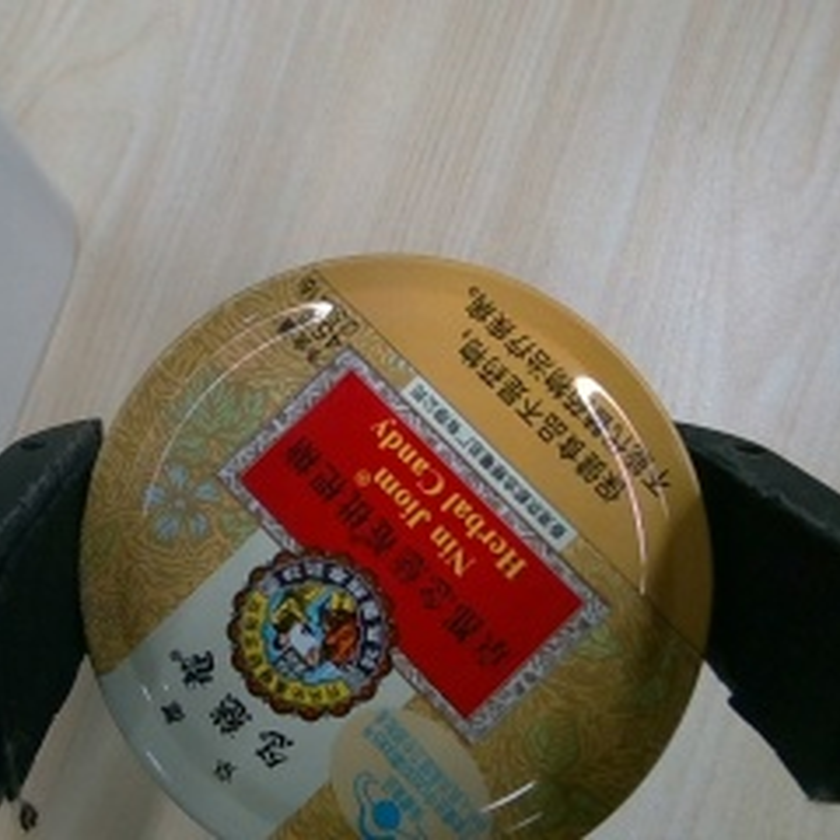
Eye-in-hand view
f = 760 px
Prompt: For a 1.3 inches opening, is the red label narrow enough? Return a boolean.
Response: true

